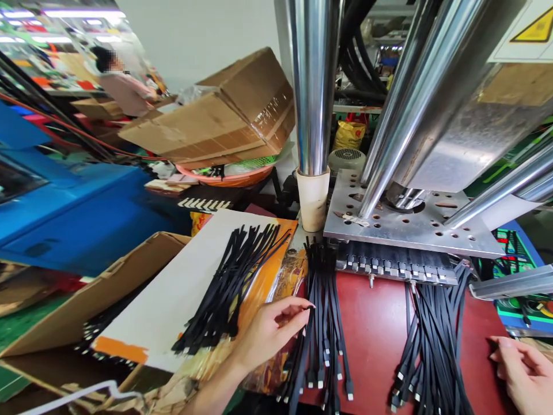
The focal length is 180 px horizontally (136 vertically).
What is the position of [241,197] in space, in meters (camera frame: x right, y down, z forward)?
(-0.114, -0.045, 0.676)

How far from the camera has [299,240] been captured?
18.52 inches

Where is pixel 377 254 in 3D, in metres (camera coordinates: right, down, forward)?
(0.190, 0.118, 0.306)

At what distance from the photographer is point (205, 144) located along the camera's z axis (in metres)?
0.518

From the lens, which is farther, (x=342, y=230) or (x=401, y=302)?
(x=401, y=302)

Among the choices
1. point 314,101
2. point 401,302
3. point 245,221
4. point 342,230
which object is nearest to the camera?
point 314,101

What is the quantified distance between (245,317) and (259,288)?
61 mm

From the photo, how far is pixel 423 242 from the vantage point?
239 mm

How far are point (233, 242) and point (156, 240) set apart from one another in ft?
1.403

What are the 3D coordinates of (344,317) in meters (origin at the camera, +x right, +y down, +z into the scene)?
(0.130, 0.277, 0.322)

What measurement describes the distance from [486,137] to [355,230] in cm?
21.3

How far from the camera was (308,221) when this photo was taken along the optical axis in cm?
43.1

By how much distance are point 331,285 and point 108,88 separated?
252.9cm

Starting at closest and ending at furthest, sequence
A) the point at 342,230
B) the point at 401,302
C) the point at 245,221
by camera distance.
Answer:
the point at 342,230
the point at 401,302
the point at 245,221

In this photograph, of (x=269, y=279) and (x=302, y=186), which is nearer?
(x=302, y=186)

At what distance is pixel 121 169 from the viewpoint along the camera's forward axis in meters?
0.843

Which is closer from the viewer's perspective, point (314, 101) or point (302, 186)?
point (314, 101)

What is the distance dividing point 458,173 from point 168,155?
72.7cm

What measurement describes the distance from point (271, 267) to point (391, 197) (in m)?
0.321

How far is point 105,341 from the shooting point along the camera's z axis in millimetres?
378

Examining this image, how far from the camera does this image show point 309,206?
383 millimetres

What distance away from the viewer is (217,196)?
690 millimetres

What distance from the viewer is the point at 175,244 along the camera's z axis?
0.779 m
